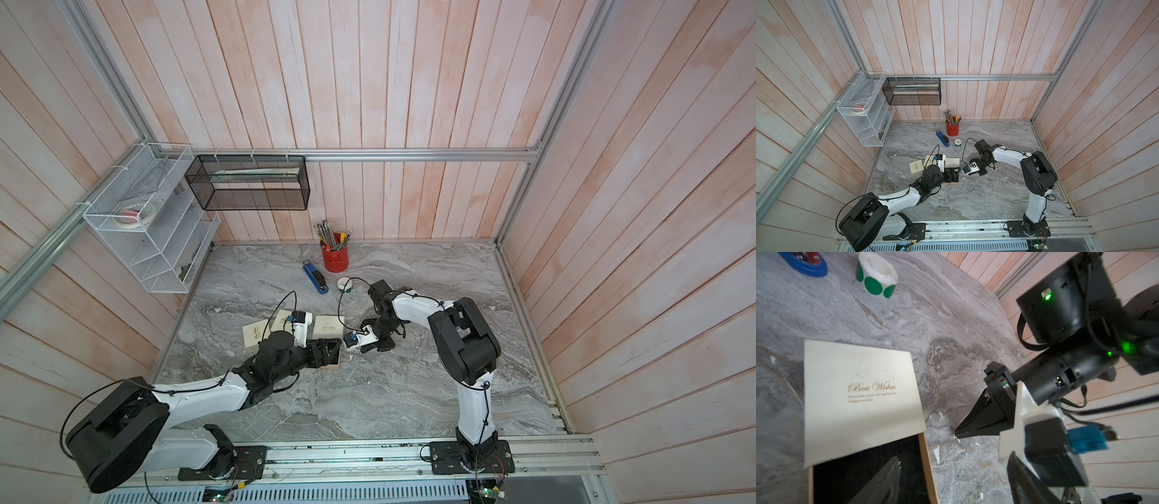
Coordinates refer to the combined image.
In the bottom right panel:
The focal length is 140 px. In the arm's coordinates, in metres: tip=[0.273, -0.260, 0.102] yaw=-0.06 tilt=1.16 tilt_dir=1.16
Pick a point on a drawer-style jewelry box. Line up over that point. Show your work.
Drawer-style jewelry box: at (858, 392)
Where the gripper would land: (911, 466)
Error right in the picture ~ -0.064 m
Error up in the picture ~ 0.049 m
Picture right, in the arm's axes = (cos(yaw), sin(yaw)) = (cos(-0.06), sin(-0.06)) = (0.998, -0.060)
Picture up, in the arm's axes = (-sin(yaw), cos(yaw)) = (0.060, 0.998)
Move = error right * picture right + error up * picture up = -0.064 * (0.998, -0.060) + 0.049 * (0.060, 0.998) = (-0.061, 0.053) m
Goal = tip + move = (0.273, -0.260) + (-0.061, 0.053) = (0.212, -0.207) m
Distance to move = sqrt((-0.061)**2 + 0.053**2) = 0.081 m
Lined up already (within 0.02 m)? 0.081 >= 0.02, so no
